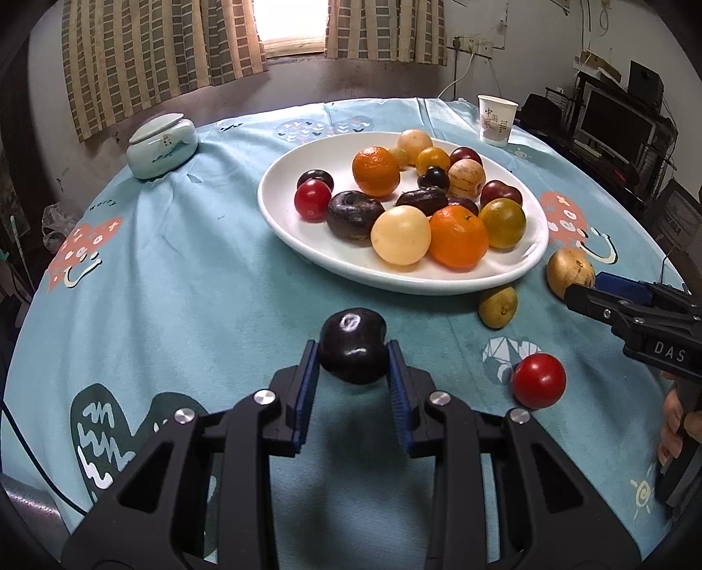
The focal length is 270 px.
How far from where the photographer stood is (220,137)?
15.83 inches

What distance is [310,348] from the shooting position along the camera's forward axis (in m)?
0.11

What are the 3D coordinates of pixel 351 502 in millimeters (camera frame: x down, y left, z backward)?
(104, 0, -93)

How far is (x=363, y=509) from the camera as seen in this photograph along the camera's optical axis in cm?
9.0

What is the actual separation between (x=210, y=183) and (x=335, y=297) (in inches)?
9.41

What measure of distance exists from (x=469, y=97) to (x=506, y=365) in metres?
1.27

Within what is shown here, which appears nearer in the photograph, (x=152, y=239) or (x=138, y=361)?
(x=138, y=361)

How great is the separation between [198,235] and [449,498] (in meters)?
0.26

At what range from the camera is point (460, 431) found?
62 millimetres

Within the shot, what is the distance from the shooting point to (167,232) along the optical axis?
227 millimetres

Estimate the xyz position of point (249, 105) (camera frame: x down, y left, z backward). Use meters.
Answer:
(-0.668, 0.393, -0.837)

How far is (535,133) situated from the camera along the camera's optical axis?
0.88 m

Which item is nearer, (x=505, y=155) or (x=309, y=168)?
(x=309, y=168)

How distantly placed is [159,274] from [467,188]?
0.29 meters

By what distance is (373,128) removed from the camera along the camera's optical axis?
397 mm

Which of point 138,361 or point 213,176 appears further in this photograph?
point 213,176

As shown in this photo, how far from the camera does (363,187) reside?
225mm
